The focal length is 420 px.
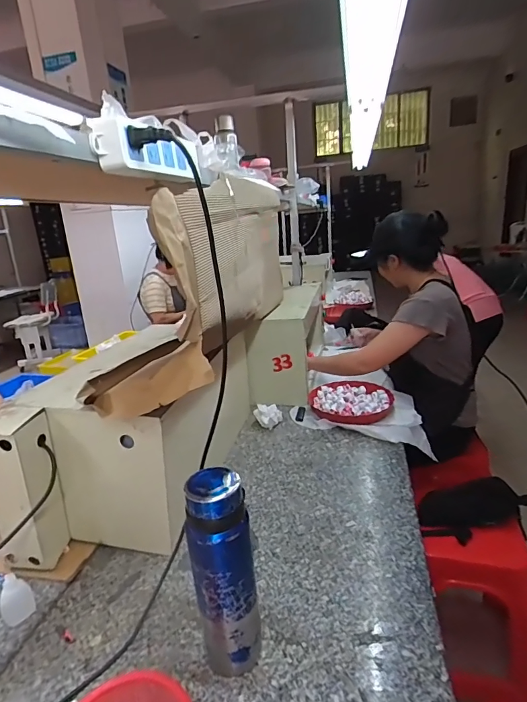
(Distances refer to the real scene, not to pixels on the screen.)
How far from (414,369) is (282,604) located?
89.6cm

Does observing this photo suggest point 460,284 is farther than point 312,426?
Yes

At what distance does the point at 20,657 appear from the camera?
60.4 centimetres

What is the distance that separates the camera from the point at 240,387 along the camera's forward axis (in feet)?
4.045

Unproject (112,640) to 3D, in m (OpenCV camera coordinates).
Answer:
(-0.222, 0.427, 0.615)

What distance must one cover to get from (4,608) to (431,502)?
3.591 feet

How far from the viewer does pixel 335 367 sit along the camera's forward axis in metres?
1.377

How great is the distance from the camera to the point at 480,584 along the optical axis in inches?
39.60

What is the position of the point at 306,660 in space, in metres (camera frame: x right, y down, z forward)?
(0.058, 0.417, 0.563)

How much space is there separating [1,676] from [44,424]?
0.352 meters

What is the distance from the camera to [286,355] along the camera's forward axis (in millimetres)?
1260

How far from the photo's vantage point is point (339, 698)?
51.6cm

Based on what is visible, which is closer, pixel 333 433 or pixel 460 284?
pixel 333 433

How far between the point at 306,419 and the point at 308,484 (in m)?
0.284

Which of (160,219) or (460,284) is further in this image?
(460,284)

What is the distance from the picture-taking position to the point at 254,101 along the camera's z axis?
172.8 cm

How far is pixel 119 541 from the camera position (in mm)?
785

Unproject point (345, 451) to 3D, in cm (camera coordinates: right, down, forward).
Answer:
(20.4, 25.0, 103.3)

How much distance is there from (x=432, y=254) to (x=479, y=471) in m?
0.710

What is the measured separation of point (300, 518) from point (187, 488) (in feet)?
1.304

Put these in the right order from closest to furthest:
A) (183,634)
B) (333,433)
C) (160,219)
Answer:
(160,219) → (183,634) → (333,433)

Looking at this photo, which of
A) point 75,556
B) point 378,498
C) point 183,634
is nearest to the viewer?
point 183,634

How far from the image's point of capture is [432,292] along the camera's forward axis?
1240 mm
